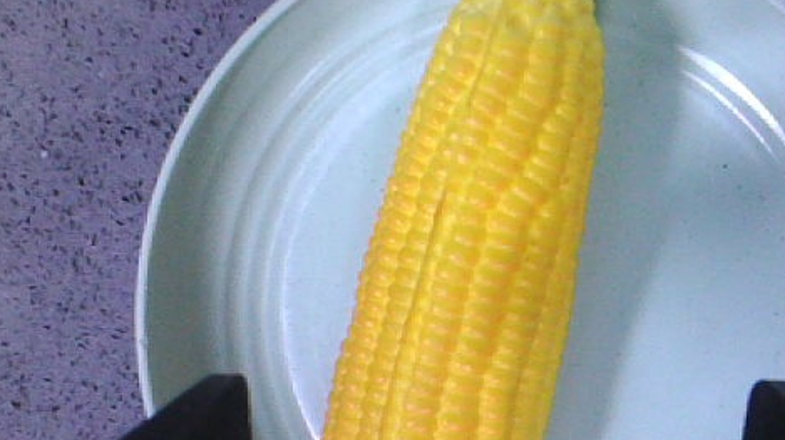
1. To put the cream plate at (x=767, y=241) where the corn at (x=456, y=342) is, should it go right or left in the photo?
left
2. To reach the corn at (x=456, y=342), which vertical direction in the picture must the cream plate at (x=767, y=241) travel?
down
